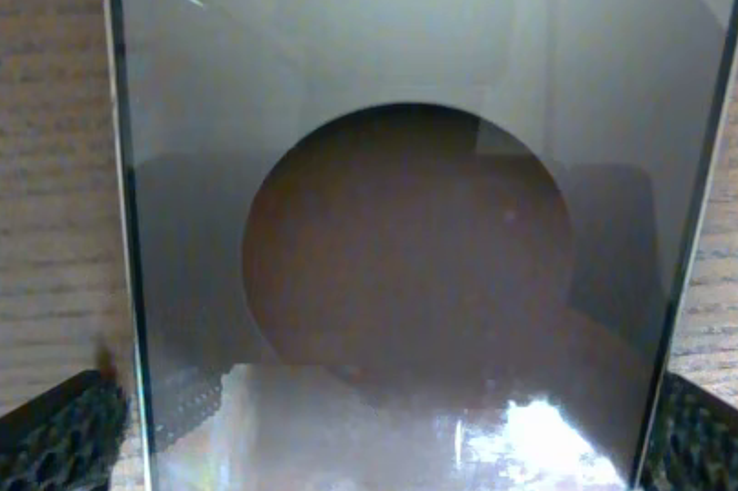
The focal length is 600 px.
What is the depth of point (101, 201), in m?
0.086
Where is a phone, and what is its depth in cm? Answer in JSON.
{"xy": [424, 48], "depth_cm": 8.0}
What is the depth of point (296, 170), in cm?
8.5
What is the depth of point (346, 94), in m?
0.082
